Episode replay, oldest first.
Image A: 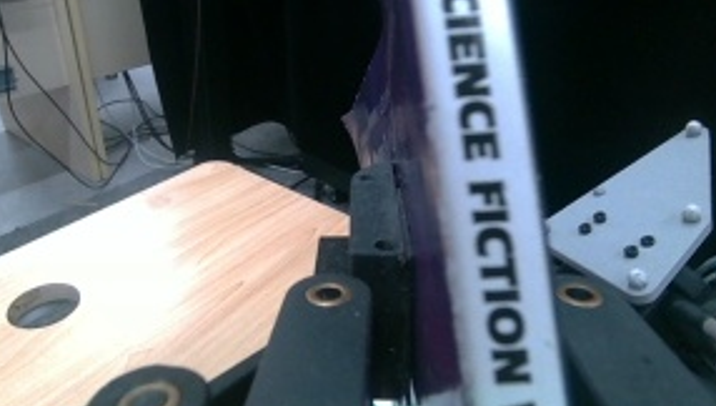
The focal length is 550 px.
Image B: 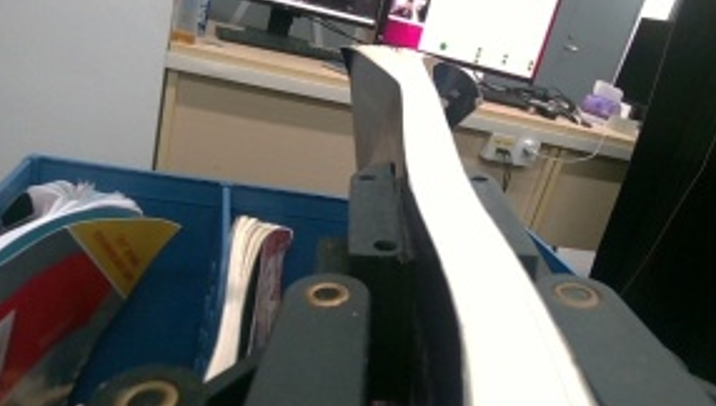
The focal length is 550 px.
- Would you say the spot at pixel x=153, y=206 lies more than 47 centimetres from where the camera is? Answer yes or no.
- No
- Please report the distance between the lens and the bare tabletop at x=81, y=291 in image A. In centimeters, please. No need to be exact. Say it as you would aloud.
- Forty-four centimetres
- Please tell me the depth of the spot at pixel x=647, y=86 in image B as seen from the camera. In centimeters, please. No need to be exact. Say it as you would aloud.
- Two hundred ten centimetres
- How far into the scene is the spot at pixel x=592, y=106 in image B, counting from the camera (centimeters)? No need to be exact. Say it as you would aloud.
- Two hundred seventeen centimetres
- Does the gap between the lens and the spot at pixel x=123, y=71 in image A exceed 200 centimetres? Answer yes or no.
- No
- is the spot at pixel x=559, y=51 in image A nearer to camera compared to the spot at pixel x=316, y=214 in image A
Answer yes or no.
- No
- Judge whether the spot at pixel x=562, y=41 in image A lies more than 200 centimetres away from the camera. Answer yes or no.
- No
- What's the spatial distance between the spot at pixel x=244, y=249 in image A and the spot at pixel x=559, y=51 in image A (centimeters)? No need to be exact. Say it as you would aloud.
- Seventy-seven centimetres
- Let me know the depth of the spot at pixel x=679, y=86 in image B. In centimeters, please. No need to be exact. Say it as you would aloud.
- One hundred thirty-nine centimetres
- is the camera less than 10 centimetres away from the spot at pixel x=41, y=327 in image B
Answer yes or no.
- No
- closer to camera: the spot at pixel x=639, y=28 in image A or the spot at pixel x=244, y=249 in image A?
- The spot at pixel x=244, y=249 in image A
